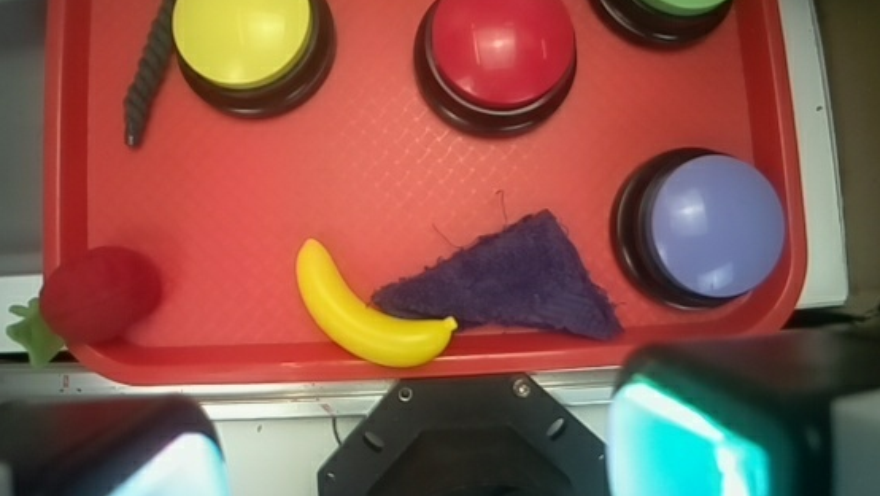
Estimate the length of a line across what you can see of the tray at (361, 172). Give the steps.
Physical size ≈ 40.3 cm
Opposite edges: (46, 120), (790, 105)
Size in pixels = √((790 − 46)² + (120 − 105)²) = 744 px
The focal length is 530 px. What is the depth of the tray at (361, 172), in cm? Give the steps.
Distance = focal length × physical size ÷ size in pixels = 530 × 40.3 ÷ 744 = 28.7 cm
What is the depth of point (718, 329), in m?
0.276
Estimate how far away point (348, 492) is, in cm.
26.6
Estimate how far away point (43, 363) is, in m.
0.274
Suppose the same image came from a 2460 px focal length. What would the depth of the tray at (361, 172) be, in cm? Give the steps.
Distance = focal length × physical size ÷ size in pixels = 2460 × 40.3 ÷ 744 = 133.2 cm
